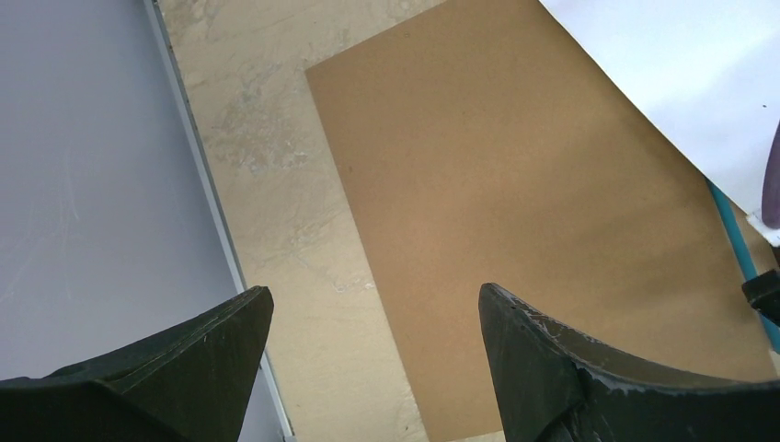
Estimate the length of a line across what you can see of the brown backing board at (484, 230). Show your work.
Physical size ≈ 29.5 cm
Edges: (373, 269), (686, 162)
Size in the image = √((686 - 373)² + (269 - 162)²) = 331 px
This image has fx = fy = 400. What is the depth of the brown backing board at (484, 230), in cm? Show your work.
Distance from the camera = focal length × physical size / size in the image = 400 × 29.5 / 331 = 35.6 cm
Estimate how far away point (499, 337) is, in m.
0.120
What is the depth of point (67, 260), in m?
0.325
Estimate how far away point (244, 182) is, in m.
0.441
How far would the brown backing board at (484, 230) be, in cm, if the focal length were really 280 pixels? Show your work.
Distance from the camera = focal length × physical size / size in the image = 280 × 29.5 / 331 = 25.0 cm
